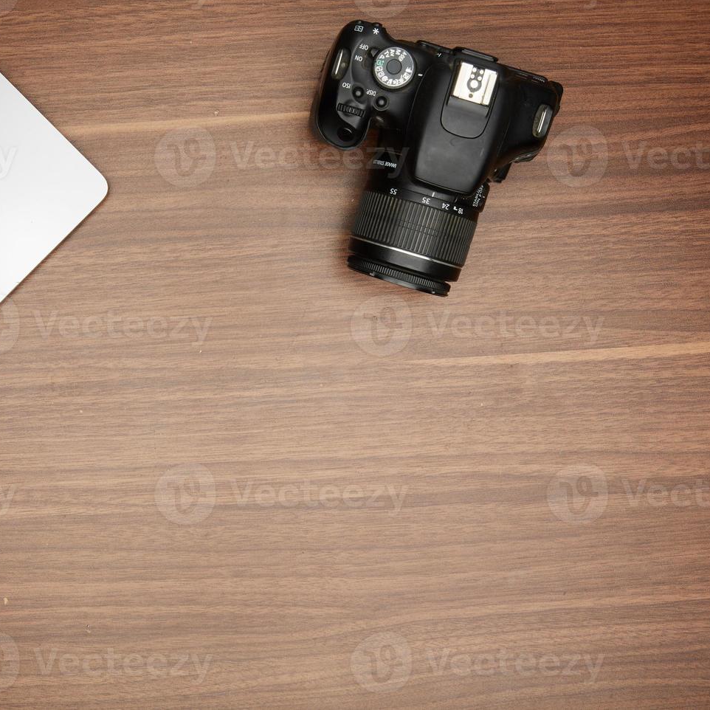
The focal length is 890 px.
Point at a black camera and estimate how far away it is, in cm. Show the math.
Pixel: (426, 145)
Edge pixels: (420, 288), (430, 43)
Size in the image = sqrt((430 - 420)**2 + (288 - 43)**2) = 245 px
Real size ~ 13.6 cm
Depth = focal length * real size / size in the image = 890 * 13.6 / 245 = 49.4 cm
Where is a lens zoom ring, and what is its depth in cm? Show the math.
Pixel: (414, 227)
Edge pixels: (358, 211), (469, 243)
Size in the image = sqrt((469 - 358)**2 + (243 - 211)**2) = 116 px
Real size ~ 6.5 cm
Depth = focal length * real size / size in the image = 890 * 6.5 / 116 = 49.9 cm
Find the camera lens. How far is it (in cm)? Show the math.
Pixel: (414, 238)
Edge pixels: (349, 243), (473, 234)
Size in the image = sqrt((473 - 349)**2 + (243 - 234)**2) = 124 px
Real size ~ 7.0 cm
Depth = focal length * real size / size in the image = 890 * 7.0 / 124 = 50.2 cm
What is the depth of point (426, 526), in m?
0.548
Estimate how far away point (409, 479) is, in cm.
54.9
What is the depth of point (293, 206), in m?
0.549
